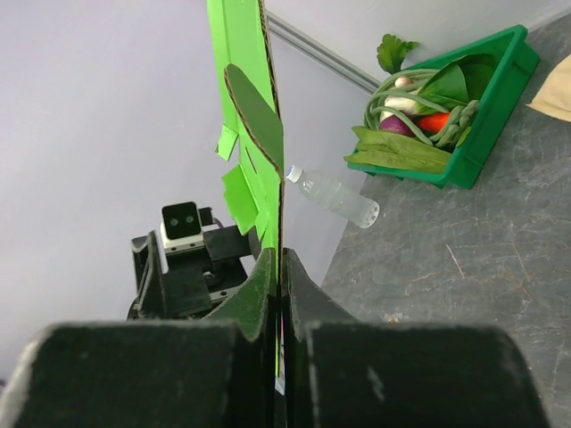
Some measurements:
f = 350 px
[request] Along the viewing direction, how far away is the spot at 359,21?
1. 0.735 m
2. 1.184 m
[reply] 1
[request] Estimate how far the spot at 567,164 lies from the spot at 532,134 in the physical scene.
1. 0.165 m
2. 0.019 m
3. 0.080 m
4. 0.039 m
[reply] 3
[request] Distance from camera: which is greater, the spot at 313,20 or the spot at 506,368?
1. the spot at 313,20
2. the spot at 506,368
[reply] 1
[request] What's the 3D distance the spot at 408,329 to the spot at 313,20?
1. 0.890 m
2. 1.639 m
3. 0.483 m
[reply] 1
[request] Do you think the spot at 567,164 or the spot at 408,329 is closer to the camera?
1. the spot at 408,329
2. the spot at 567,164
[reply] 1
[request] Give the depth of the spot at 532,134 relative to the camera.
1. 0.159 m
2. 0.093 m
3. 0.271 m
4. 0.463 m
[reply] 4
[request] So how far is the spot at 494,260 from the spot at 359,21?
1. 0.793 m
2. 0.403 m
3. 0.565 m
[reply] 3
